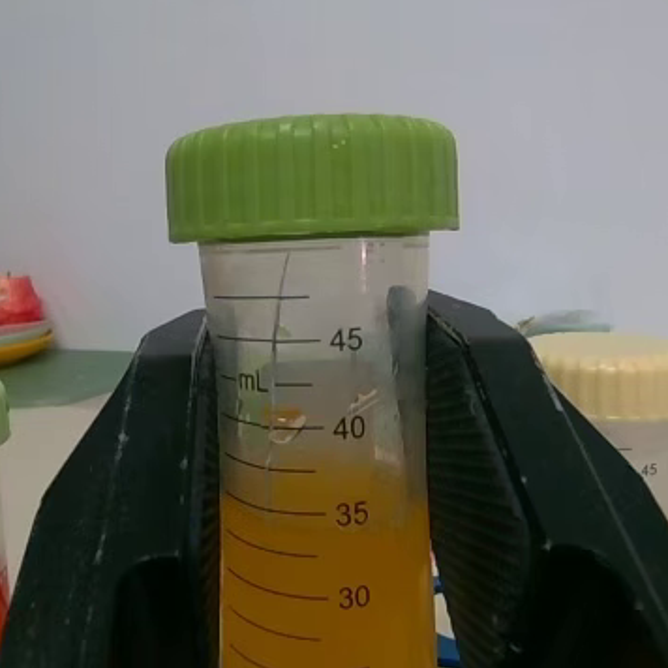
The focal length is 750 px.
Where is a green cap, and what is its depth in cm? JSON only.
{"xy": [321, 175], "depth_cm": 7.8}
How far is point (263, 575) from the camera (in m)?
0.09
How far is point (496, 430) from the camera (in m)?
0.07
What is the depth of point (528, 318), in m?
0.61
